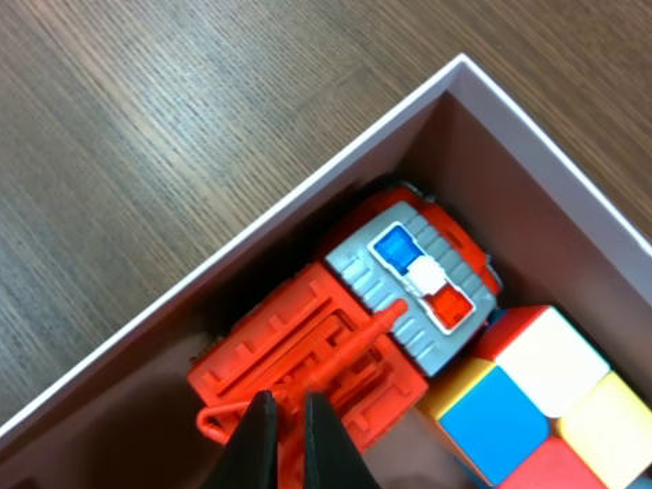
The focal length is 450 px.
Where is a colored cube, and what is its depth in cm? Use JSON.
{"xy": [611, 428], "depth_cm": 12.6}
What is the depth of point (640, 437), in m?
0.125
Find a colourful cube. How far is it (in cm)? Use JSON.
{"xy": [553, 475], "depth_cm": 12.4}
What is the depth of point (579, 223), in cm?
10.2
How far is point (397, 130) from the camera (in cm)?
10.4
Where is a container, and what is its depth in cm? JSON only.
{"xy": [105, 439], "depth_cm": 17.5}
